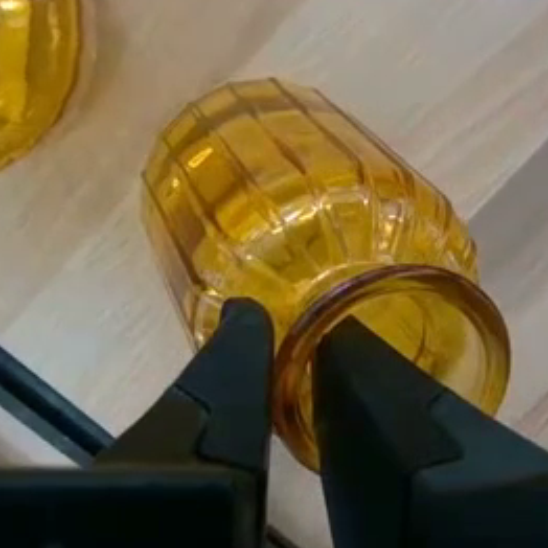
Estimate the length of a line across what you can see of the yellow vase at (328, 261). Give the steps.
Actual size ≈ 5.1 cm
Edge pixels: (185, 323), (452, 209)
Apparent size = √((452 − 185)² + (323 − 209)²) = 290 px
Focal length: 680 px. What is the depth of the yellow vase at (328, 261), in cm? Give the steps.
Distance = focal length × actual size / apparent size = 680 × 5.1 / 290 = 12.0 cm
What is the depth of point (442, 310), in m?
0.106
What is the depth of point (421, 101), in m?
0.210
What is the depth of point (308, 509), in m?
0.282
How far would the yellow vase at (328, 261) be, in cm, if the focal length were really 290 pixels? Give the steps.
Distance = focal length × actual size / apparent size = 290 × 5.1 / 290 = 5.1 cm
